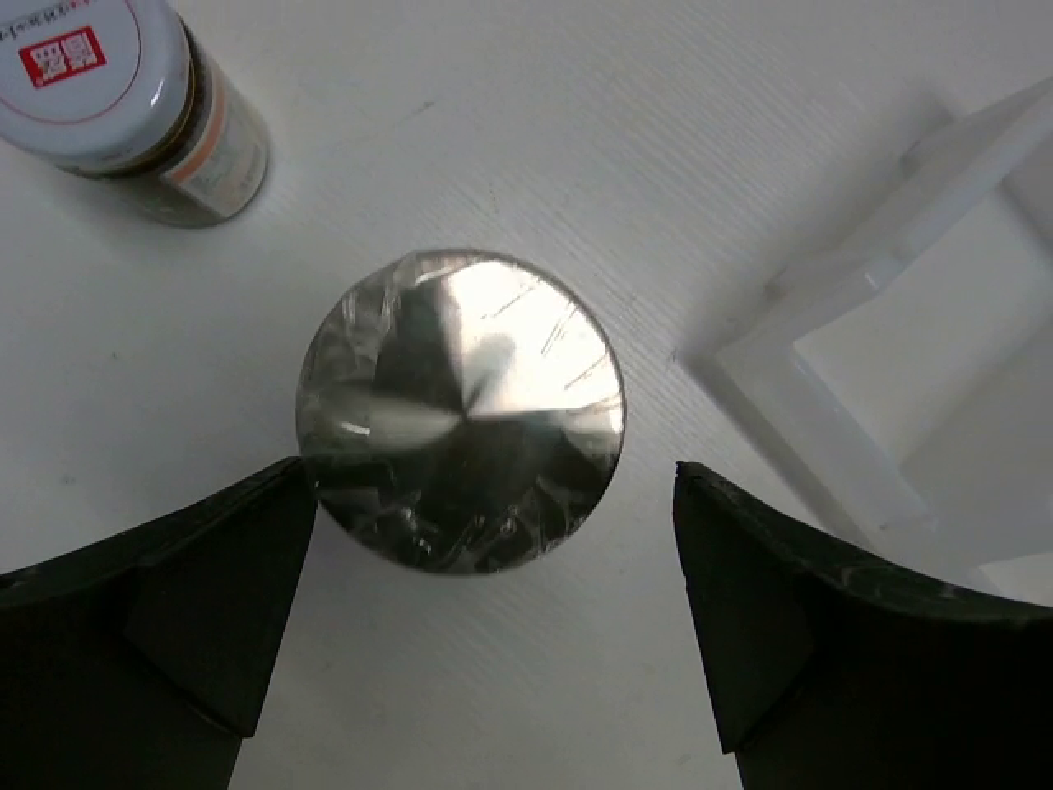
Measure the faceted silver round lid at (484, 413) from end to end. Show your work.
True size ~ 6.2 cm
Endpoints: (298, 400), (622, 424)
Apparent size = sqrt((622 - 298)**2 + (424 - 400)**2) = 325 px
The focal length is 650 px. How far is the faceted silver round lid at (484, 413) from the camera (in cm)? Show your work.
Depth = focal length * true size / apparent size = 650 * 6.2 / 325 = 12.4 cm
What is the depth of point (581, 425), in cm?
12.4
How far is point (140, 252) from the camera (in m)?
0.267
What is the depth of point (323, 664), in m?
0.283
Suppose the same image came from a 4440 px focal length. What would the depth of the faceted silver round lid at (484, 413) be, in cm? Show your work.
Depth = focal length * true size / apparent size = 4440 * 6.2 / 325 = 84.7 cm
